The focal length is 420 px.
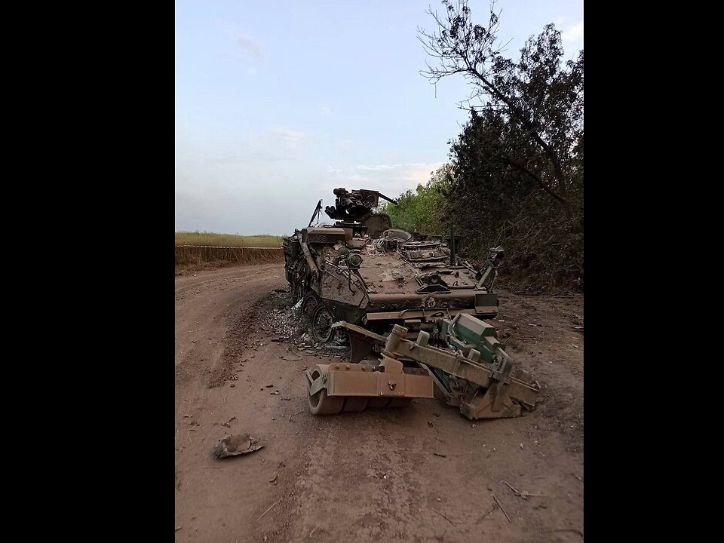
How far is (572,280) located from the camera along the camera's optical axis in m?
1.50

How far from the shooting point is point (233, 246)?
20.1m

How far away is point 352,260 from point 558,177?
527 centimetres

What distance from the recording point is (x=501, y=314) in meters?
6.82

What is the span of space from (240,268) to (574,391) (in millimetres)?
18749

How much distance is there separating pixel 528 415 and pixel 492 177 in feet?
9.05

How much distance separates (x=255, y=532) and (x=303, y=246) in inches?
273

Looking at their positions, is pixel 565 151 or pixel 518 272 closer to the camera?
pixel 565 151

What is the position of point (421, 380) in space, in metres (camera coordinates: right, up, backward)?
(0.62, -1.13, -4.29)

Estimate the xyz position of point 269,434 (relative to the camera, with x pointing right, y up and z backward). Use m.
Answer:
(-0.96, -1.70, -4.40)

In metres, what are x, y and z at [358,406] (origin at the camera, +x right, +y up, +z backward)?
(-0.04, -1.46, -4.49)

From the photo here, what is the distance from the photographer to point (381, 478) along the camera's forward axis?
343cm

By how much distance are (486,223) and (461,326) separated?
2.83 m

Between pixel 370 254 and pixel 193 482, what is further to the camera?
pixel 370 254

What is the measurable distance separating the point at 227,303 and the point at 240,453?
314 inches

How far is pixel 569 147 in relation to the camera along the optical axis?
1.40 meters

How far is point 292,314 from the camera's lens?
33.5 ft

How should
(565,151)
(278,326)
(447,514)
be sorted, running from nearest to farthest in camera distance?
(565,151) → (447,514) → (278,326)

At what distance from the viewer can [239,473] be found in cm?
362

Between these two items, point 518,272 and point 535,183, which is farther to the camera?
point 518,272

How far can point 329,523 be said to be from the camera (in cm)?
279

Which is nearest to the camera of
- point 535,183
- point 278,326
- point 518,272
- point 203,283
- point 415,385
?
point 535,183

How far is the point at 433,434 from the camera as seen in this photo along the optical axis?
4.26 metres
